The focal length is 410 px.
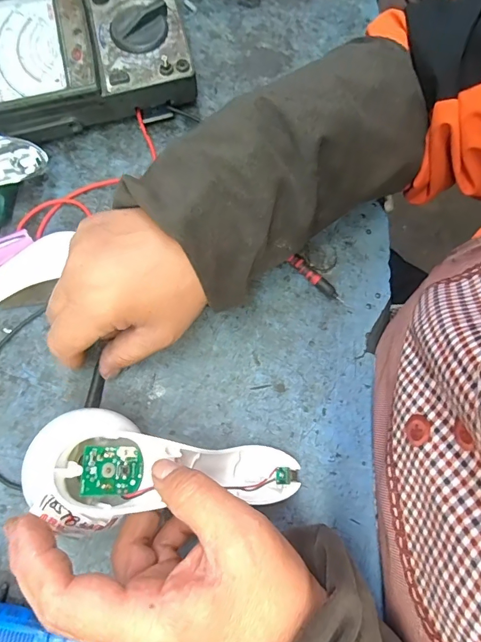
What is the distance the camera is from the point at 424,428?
0.723 ft

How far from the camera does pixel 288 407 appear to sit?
316 millimetres

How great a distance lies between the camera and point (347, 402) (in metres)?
0.319

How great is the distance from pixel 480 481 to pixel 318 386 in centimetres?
14.4

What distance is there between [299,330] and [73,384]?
0.181 metres

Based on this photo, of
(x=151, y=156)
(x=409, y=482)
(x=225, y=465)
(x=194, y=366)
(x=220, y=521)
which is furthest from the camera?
(x=151, y=156)

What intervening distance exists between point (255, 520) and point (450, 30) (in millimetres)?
314

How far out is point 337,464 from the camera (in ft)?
1.009

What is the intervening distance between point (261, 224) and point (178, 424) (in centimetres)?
16.1

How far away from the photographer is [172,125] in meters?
0.369

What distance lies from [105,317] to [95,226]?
6.4cm

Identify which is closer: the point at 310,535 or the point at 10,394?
the point at 310,535

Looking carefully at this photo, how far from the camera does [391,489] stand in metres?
0.240

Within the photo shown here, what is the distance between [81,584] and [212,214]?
0.197 m

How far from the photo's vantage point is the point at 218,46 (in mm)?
397

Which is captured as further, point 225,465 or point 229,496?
point 225,465

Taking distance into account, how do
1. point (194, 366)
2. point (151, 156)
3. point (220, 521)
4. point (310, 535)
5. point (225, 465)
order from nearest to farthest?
point (220, 521)
point (310, 535)
point (225, 465)
point (194, 366)
point (151, 156)

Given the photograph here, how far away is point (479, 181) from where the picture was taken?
300mm

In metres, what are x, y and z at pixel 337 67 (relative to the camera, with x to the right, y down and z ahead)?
(0.065, -0.170, 0.286)

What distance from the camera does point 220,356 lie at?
1.062ft

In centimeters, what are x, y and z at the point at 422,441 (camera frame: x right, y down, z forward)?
(9.5, 6.4, 21.9)

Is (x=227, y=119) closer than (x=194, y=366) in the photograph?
Yes

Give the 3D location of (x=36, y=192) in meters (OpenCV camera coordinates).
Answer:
(-0.174, -0.109, 0.346)
